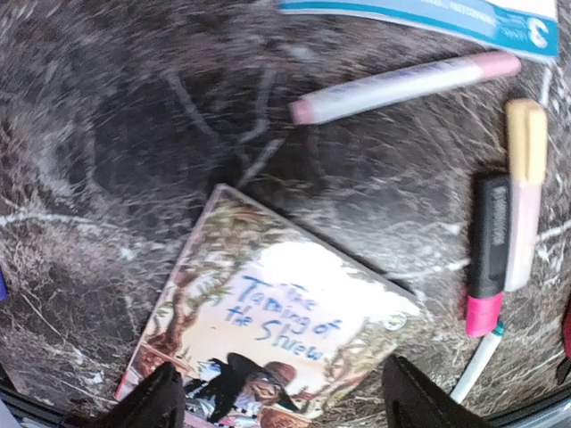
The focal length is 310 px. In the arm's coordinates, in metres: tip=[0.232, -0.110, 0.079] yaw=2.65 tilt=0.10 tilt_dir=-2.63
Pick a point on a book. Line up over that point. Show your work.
Book: pixel (272, 325)
Going straight down, the gripper lands at: (276, 280)
Error right in the image ≈ -0.003 m
Error up in the image ≈ -0.028 m
Image right, in the arm's axes = (cos(yaw), sin(yaw)) = (cos(2.65), sin(2.65)) = (-0.882, 0.472)
Image up, in the arm's axes = (-sin(yaw), cos(yaw)) = (-0.472, -0.882)
Move = error right × image right + error up × image up = -0.003 × (-0.882, 0.472) + (-0.028) × (-0.472, -0.882) = (0.016, 0.023) m
Goal = tip + move = (0.232, -0.110) + (0.016, 0.023) = (0.248, -0.087) m
Distance to move = √(0.016² + 0.023²) = 0.028 m
Already lined up (within 0.02 m)? 0.028 ≥ 0.02, so no
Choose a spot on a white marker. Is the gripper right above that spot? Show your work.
White marker: pixel (327, 104)
Going straight down, the gripper lands at: (276, 280)
Error right in the image ≈ 0.023 m
Error up in the image ≈ 0.085 m
Image right, in the arm's axes = (cos(yaw), sin(yaw)) = (cos(2.65), sin(2.65)) = (-0.882, 0.472)
Image up, in the arm's axes = (-sin(yaw), cos(yaw)) = (-0.472, -0.882)
Move = error right × image right + error up × image up = 0.023 × (-0.882, 0.472) + 0.085 × (-0.472, -0.882) = (-0.060, -0.064) m
Goal = tip + move = (0.232, -0.110) + (-0.060, -0.064) = (0.172, -0.174) m
Distance to move = √((-0.060)² + (-0.064)²) = 0.088 m
Lined up (within 0.02 m)? 0.088 ≥ 0.02, so no
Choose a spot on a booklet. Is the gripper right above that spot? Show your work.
Booklet: pixel (483, 24)
Going straight down, the gripper lands at: (276, 280)
Error right in the image ≈ 0.106 m
Error up in the image ≈ 0.133 m
Image right, in the arm's axes = (cos(yaw), sin(yaw)) = (cos(2.65), sin(2.65)) = (-0.882, 0.472)
Image up, in the arm's axes = (-sin(yaw), cos(yaw)) = (-0.472, -0.882)
Move = error right × image right + error up × image up = 0.106 × (-0.882, 0.472) + 0.133 × (-0.472, -0.882) = (-0.156, -0.067) m
Goal = tip + move = (0.232, -0.110) + (-0.156, -0.067) = (0.076, -0.177) m
Distance to move = √((-0.156)² + (-0.067)²) = 0.170 m
Lined up (within 0.02 m)? 0.170 ≥ 0.02, so no
